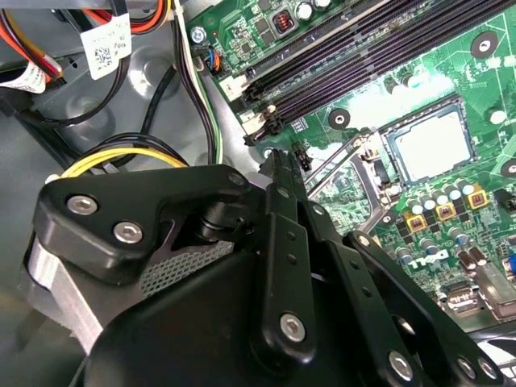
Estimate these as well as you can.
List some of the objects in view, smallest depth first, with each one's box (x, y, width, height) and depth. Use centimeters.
- white QR code tag: [81, 14, 50, 66], 9.2 cm
- white QR code tag: [0, 61, 46, 33], 11.8 cm
- yellow black cable bundle: [61, 148, 125, 30], 13.0 cm
- green motherboard: [188, 0, 155, 79], 15.7 cm
- green motherboard: [189, 0, 327, 300], 17.7 cm

